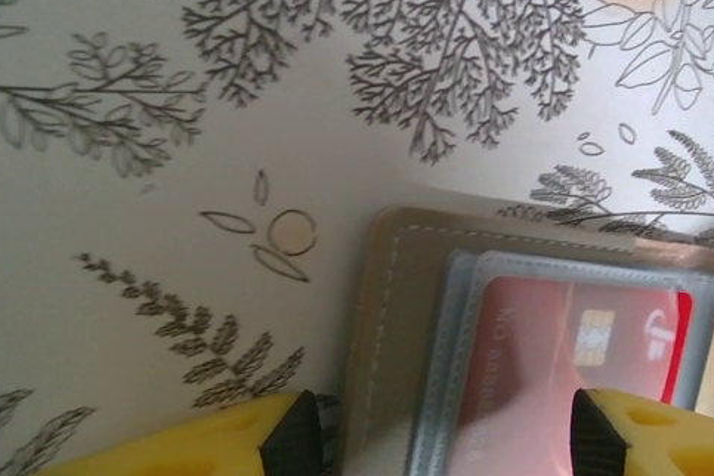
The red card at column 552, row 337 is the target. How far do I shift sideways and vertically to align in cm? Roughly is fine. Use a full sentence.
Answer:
The end effector points straight at the red card at column 552, row 337 after shifting 2 cm right and 1 cm up.
